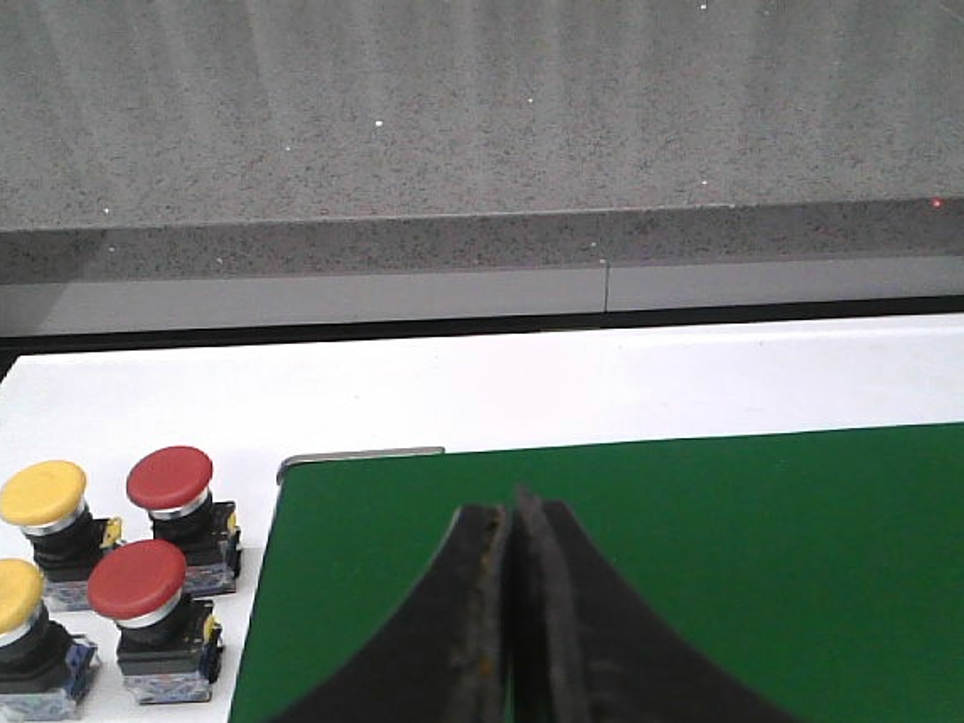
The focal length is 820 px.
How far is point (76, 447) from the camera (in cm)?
50.8
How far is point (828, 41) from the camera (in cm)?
76.6
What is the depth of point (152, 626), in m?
0.341
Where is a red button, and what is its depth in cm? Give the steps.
Location: (171, 476)
Opposite edges: (128, 478), (209, 478)
Size in pixels = 209 - 128 = 81 px
True size: about 3.7 cm
Distance from the camera = focal length * true size / size in pixels = 820 * 3.7 / 81 = 37.5 cm
